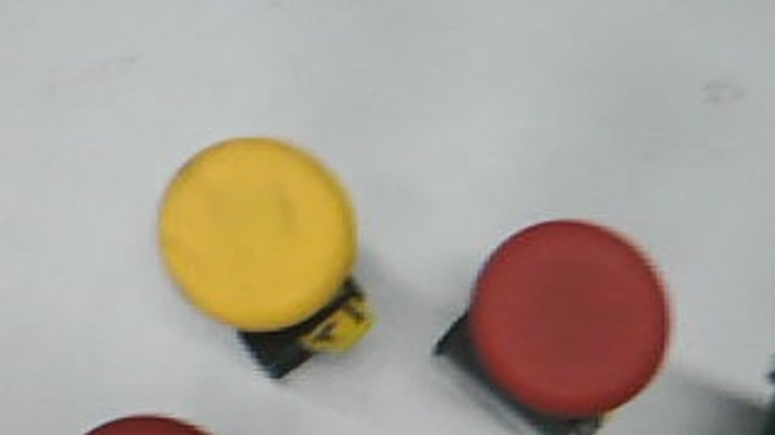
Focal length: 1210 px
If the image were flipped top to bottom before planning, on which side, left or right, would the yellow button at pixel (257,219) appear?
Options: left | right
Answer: left
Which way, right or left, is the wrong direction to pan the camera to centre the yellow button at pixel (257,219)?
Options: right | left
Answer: right
